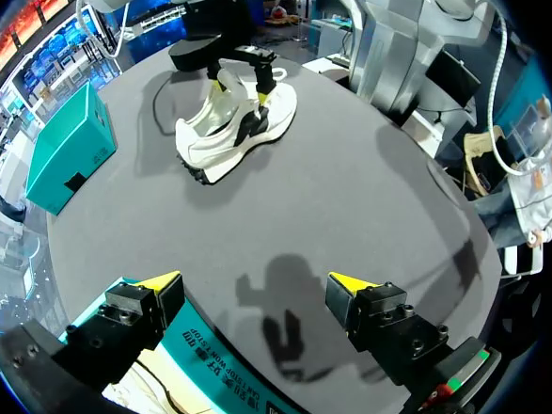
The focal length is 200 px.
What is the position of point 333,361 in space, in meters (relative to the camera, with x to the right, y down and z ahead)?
(0.097, 0.249, 0.240)

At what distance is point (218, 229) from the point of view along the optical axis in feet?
1.058

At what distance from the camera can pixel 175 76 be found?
0.515m

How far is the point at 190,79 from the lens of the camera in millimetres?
499

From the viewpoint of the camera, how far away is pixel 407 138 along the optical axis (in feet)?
1.353

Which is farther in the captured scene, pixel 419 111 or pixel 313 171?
pixel 419 111

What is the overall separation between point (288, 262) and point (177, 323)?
186 millimetres

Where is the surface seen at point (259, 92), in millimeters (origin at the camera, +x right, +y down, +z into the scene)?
(-23, -170, 261)

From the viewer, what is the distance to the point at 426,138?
0.711 meters

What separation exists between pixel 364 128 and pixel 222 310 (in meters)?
0.477

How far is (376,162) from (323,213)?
0.176m

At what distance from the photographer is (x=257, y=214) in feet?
1.094

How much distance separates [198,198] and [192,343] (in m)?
0.247

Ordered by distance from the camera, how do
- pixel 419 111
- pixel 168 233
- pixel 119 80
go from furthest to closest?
pixel 419 111, pixel 119 80, pixel 168 233

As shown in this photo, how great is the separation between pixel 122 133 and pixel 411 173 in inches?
29.93

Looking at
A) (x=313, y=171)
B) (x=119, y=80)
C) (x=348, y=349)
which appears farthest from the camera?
(x=119, y=80)

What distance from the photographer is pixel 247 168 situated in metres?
0.367

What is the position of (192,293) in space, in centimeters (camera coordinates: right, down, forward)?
(-13.3, 14.0, 28.0)

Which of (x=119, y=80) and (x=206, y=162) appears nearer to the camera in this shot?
(x=206, y=162)

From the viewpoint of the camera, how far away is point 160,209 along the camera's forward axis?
333mm

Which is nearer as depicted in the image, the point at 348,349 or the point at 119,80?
the point at 348,349

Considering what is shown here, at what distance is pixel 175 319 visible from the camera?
0.194 m

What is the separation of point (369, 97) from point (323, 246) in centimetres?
73.0
